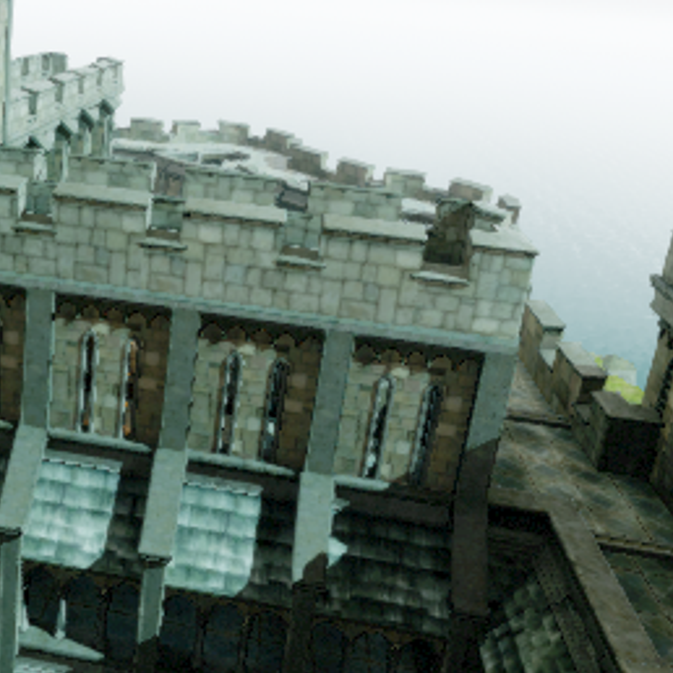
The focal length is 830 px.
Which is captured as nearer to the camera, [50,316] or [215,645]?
[50,316]

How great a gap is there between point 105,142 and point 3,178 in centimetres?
1930

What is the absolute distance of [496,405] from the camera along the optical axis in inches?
728

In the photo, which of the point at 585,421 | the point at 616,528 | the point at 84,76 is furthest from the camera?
the point at 84,76

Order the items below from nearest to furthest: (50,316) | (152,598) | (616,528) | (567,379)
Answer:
1. (50,316)
2. (152,598)
3. (616,528)
4. (567,379)

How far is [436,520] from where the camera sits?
1969cm

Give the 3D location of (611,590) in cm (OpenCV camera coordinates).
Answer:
(472, 448, 1758)

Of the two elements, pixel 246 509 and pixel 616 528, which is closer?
pixel 246 509

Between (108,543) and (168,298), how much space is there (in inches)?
223

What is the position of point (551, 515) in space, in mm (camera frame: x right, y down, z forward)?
(4192, 3561, 19595)

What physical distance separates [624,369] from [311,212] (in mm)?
45258

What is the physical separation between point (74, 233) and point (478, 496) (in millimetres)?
10174

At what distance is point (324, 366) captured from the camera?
18005mm

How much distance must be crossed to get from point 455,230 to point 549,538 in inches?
273

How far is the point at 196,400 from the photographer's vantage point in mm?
18483

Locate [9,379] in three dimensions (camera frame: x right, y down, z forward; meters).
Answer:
(-7.45, 0.99, 18.11)

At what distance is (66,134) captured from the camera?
90.5ft

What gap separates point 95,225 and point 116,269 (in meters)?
1.05

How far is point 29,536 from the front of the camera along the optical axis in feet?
59.8

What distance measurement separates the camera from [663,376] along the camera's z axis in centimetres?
2284

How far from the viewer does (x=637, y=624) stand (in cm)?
1682

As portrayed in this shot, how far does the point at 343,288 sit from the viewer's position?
1740cm
